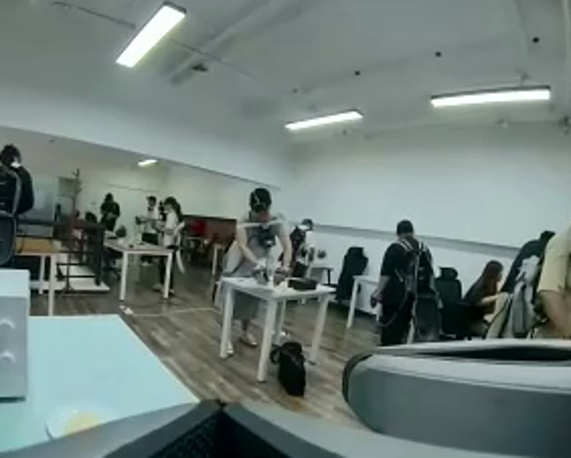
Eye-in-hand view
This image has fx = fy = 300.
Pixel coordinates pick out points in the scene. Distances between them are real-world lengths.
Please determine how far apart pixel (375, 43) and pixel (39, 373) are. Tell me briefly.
Best guess: 3.93 m.
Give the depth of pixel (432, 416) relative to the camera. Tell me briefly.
Approximately 0.07 m.
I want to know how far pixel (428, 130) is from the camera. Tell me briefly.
Maybe 4.61 m.
